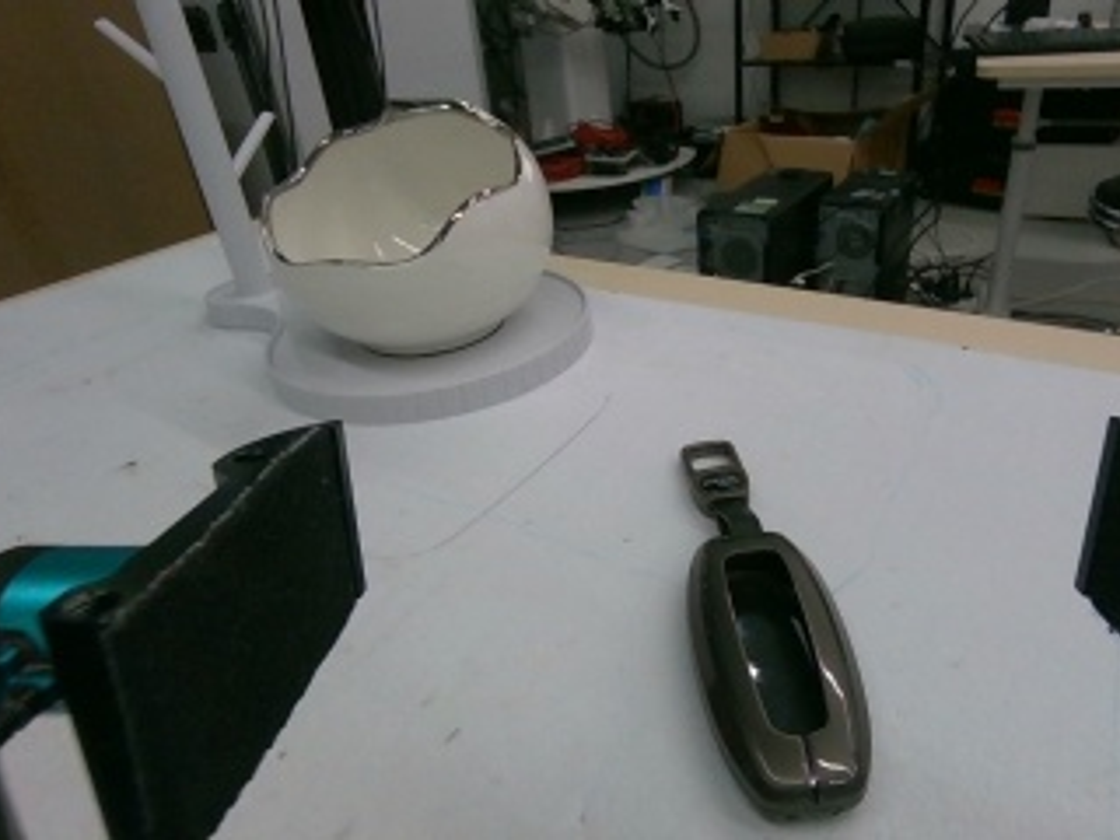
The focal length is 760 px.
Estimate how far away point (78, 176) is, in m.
1.563
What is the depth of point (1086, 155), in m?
2.174
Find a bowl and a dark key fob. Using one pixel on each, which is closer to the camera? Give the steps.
Bowl: pixel (407, 222), depth ≈ 41.3 cm
Dark key fob: pixel (778, 673), depth ≈ 19.7 cm
Comparison: 19.7 < 41.3
Closer to the camera: dark key fob
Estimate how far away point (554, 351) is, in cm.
36.6
